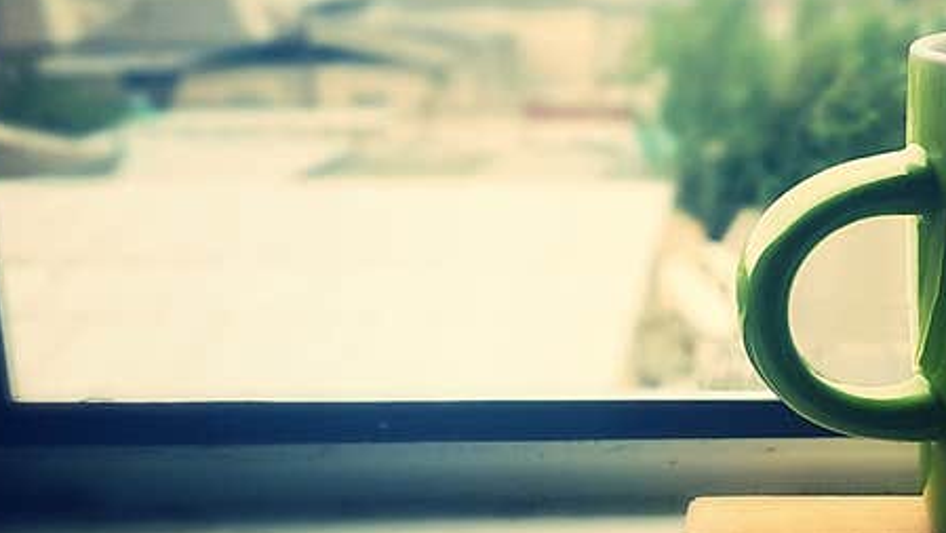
the mug handle seen at column 778, row 281 depth (from camera): 38.5 cm
the mug handle seen at column 778, row 281 est. width: 4.2 cm
